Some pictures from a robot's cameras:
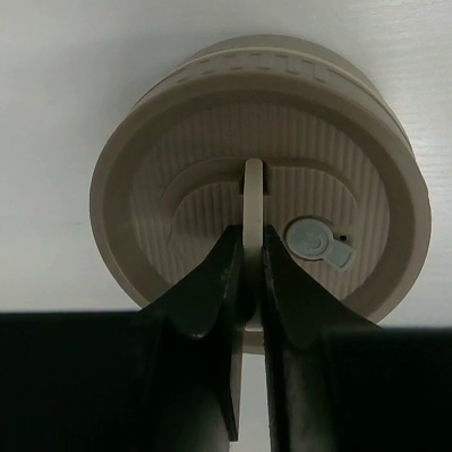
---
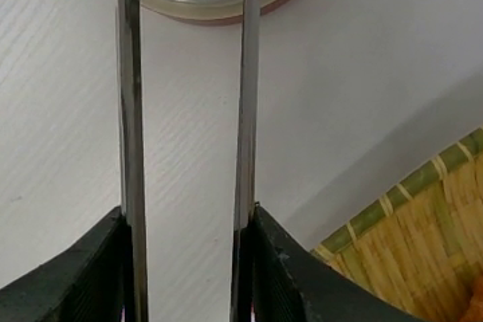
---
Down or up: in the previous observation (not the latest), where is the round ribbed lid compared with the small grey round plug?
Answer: Up.
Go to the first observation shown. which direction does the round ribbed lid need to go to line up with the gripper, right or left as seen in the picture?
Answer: Left.
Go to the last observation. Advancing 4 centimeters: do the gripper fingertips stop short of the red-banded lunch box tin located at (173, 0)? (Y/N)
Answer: Y.
